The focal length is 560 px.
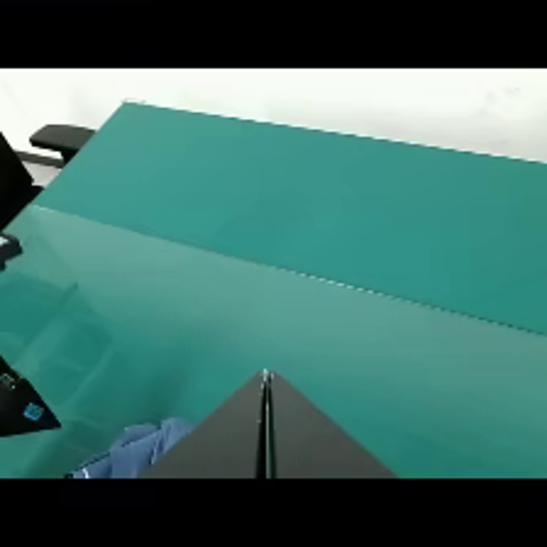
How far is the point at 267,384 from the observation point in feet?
0.526

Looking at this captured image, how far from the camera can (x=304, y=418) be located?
133 millimetres

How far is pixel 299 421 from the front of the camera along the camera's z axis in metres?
0.131

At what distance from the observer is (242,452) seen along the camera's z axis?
0.373 ft

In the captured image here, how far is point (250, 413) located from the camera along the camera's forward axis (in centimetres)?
13.5

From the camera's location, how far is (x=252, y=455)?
11.4 centimetres

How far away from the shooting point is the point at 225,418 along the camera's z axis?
0.131 meters

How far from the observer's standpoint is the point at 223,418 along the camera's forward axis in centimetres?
13.1

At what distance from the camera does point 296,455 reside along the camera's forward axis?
11.4cm
